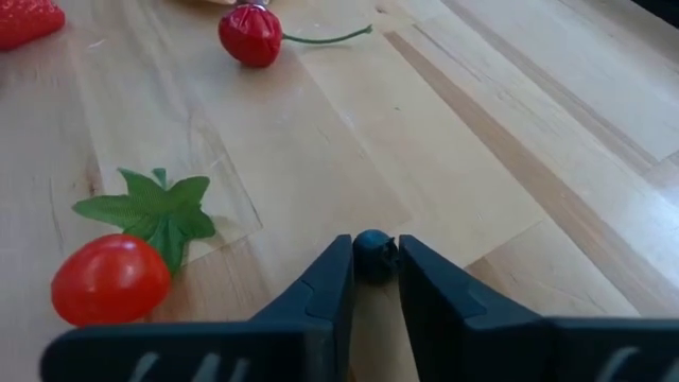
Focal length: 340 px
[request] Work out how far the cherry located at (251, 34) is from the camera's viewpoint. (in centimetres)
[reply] 14.1
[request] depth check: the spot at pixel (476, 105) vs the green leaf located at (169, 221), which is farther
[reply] spot at pixel (476, 105)
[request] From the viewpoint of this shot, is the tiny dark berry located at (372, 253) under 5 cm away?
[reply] No.
